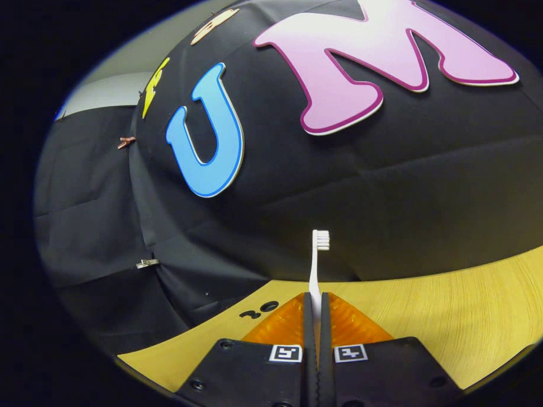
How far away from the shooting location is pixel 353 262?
0.308 metres

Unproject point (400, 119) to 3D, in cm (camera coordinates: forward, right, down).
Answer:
(16.6, 14.4, -11.7)

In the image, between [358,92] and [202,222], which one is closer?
[358,92]

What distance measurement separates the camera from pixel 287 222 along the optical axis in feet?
1.146

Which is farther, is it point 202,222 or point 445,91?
point 202,222

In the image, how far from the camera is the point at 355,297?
29.5cm

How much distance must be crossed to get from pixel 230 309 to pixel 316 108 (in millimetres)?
544

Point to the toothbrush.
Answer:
[314, 278]

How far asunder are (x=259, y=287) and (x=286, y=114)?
0.531 metres

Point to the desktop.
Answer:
(462, 312)

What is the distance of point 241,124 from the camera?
31.0 cm

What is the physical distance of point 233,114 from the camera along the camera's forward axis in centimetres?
31.0

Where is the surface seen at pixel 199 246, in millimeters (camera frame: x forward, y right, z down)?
(608, -251, 160)

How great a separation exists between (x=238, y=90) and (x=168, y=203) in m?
0.502

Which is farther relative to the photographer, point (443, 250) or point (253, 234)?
point (253, 234)

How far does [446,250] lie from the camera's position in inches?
7.30

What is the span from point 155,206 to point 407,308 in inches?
33.24

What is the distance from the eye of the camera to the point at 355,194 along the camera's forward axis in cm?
24.7

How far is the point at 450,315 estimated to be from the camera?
0.122 metres
